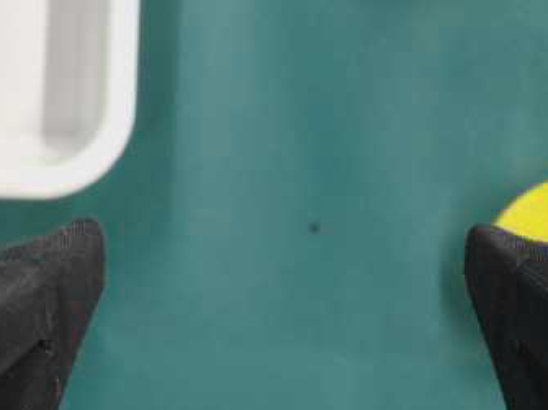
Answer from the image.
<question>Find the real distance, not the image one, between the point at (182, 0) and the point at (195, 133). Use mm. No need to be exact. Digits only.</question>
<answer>52</answer>
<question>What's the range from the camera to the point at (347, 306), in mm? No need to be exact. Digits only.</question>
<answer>384</answer>
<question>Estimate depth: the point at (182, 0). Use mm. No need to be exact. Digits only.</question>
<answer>399</answer>
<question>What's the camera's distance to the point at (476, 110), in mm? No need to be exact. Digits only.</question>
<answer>392</answer>
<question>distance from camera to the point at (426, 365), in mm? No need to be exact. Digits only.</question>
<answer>382</answer>
